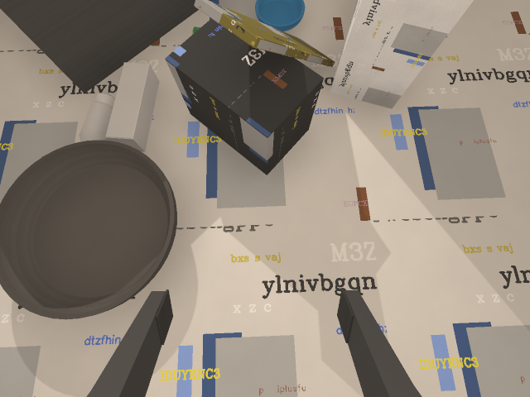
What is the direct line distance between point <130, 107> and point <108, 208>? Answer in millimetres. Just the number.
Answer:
91
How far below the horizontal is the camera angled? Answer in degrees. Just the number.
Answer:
74
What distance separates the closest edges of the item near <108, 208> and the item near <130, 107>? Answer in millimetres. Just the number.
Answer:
5
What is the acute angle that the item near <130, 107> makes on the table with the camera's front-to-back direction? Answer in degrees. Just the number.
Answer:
4
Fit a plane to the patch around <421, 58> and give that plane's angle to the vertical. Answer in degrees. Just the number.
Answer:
0
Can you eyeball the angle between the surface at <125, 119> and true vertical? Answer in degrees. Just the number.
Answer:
90
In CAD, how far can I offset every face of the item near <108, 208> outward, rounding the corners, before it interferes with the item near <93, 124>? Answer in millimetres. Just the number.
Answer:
7
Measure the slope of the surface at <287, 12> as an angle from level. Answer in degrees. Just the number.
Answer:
0
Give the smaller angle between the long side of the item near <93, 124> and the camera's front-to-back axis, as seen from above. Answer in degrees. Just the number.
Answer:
9
